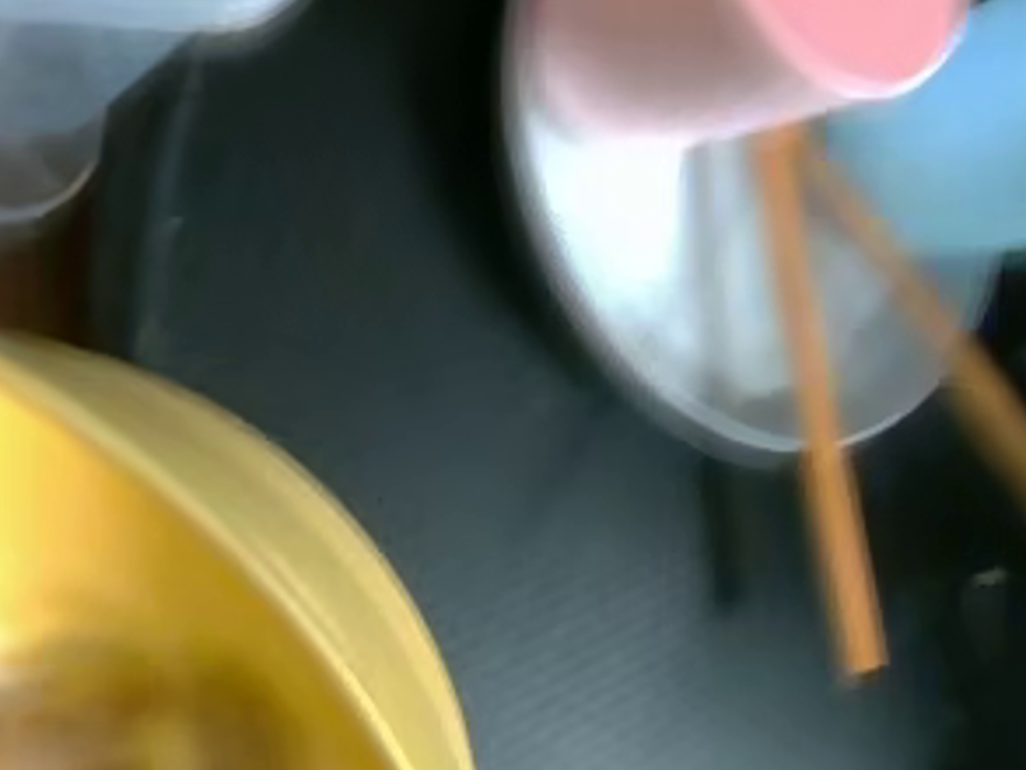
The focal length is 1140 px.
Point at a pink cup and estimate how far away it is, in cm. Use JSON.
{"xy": [751, 5], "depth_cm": 21.7}
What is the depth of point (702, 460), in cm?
32.7
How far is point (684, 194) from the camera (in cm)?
32.1
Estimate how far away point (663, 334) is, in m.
0.32
